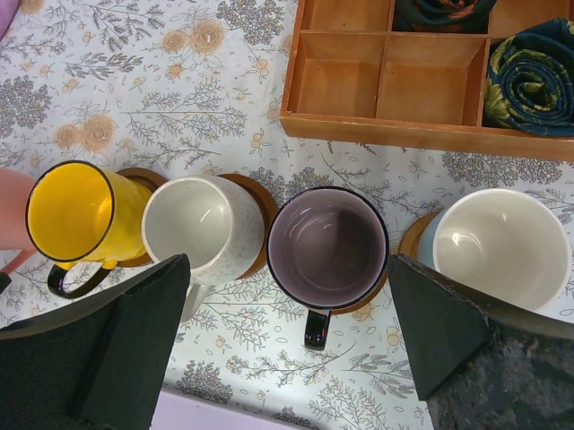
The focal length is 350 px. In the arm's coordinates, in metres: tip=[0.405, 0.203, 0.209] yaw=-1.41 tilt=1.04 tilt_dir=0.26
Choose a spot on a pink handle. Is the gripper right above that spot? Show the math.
Pink handle: at (24, 254)
Going straight down, the gripper lands at: (327, 270)
Error right in the picture ≈ -0.325 m
Error up in the picture ≈ 0.018 m
Picture right, in the arm's axes = (cos(yaw), sin(yaw)) = (cos(-1.41), sin(-1.41)) = (0.160, -0.987)
Picture up, in the arm's axes = (-sin(yaw), cos(yaw)) = (0.987, 0.160)
Move = error right × picture right + error up × picture up = -0.325 × (0.160, -0.987) + 0.018 × (0.987, 0.160) = (-0.034, 0.324) m
Target = tip + move = (0.405, 0.203) + (-0.034, 0.324) = (0.371, 0.527) m
Distance to move = √((-0.034)² + 0.324²) = 0.326 m
Lined up (within 0.02 m)? 0.326 ≥ 0.02, so no
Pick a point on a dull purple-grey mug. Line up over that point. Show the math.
Dull purple-grey mug: at (327, 241)
Going straight down, the gripper lands at: (327, 270)
Error right in the picture ≈ 0.001 m
Error up in the picture ≈ 0.027 m
Picture right, in the arm's axes = (cos(yaw), sin(yaw)) = (cos(-1.41), sin(-1.41)) = (0.160, -0.987)
Picture up, in the arm's axes = (-sin(yaw), cos(yaw)) = (0.987, 0.160)
Move = error right × picture right + error up × picture up = 0.001 × (0.160, -0.987) + 0.027 × (0.987, 0.160) = (0.027, 0.003) m
Target = tip + move = (0.405, 0.203) + (0.027, 0.003) = (0.432, 0.206) m
Distance to move = √(0.027² + 0.003²) = 0.027 m
Already lined up (within 0.02 m)? 0.027 ≥ 0.02, so no
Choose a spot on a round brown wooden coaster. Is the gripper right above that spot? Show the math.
Round brown wooden coaster: at (140, 175)
Going straight down, the gripper lands at: (327, 270)
Error right in the picture ≈ -0.199 m
Error up in the picture ≈ 0.104 m
Picture right, in the arm's axes = (cos(yaw), sin(yaw)) = (cos(-1.41), sin(-1.41)) = (0.160, -0.987)
Picture up, in the arm's axes = (-sin(yaw), cos(yaw)) = (0.987, 0.160)
Move = error right × picture right + error up × picture up = -0.199 × (0.160, -0.987) + 0.104 × (0.987, 0.160) = (0.071, 0.213) m
Target = tip + move = (0.405, 0.203) + (0.071, 0.213) = (0.476, 0.416) m
Distance to move = √(0.071² + 0.213²) = 0.225 m
Lined up (within 0.02 m)? 0.225 ≥ 0.02, so no
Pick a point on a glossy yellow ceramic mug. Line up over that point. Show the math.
Glossy yellow ceramic mug: at (84, 210)
Going straight down, the gripper lands at: (327, 270)
Error right in the picture ≈ -0.241 m
Error up in the picture ≈ 0.061 m
Picture right, in the arm's axes = (cos(yaw), sin(yaw)) = (cos(-1.41), sin(-1.41)) = (0.160, -0.987)
Picture up, in the arm's axes = (-sin(yaw), cos(yaw)) = (0.987, 0.160)
Move = error right × picture right + error up × picture up = -0.241 × (0.160, -0.987) + 0.061 × (0.987, 0.160) = (0.022, 0.248) m
Target = tip + move = (0.405, 0.203) + (0.022, 0.248) = (0.427, 0.451) m
Distance to move = √(0.022² + 0.248²) = 0.249 m
Already lined up (within 0.02 m)? 0.249 ≥ 0.02, so no
